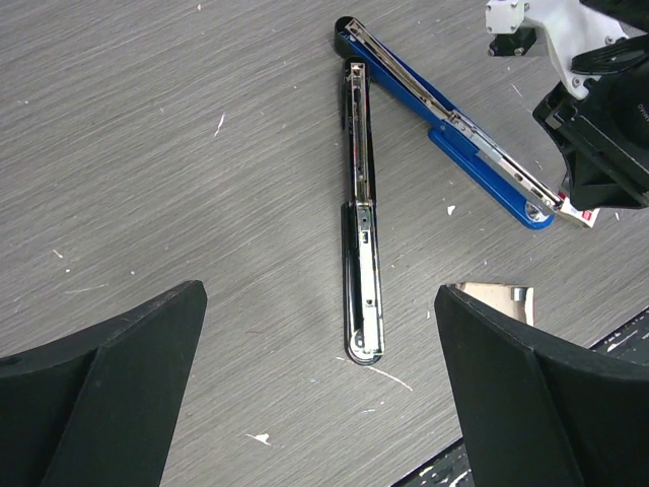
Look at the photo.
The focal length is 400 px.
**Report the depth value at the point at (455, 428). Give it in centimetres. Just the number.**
37.4

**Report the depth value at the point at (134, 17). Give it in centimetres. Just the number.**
38.4

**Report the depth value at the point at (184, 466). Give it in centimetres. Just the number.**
34.4

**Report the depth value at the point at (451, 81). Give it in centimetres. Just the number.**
41.4

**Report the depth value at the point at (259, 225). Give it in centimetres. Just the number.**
37.5

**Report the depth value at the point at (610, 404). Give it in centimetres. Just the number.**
5.9

